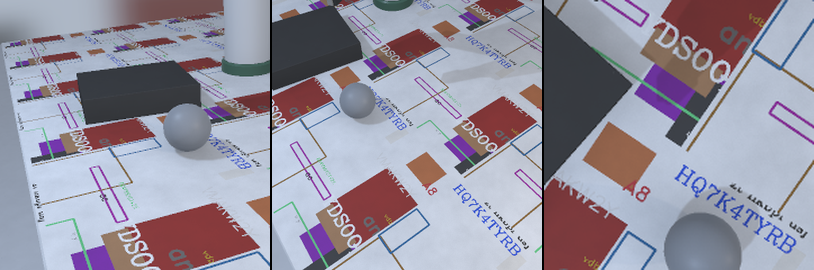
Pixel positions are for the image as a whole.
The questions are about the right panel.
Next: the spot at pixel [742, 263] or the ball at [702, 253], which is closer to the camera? ball at [702, 253]
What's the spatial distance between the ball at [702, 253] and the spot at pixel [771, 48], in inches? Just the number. 6.4
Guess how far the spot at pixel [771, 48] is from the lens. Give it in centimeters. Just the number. 31.5
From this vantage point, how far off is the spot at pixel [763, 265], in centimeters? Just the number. 32.7
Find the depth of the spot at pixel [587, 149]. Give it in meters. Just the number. 0.299
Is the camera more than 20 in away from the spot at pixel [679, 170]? No
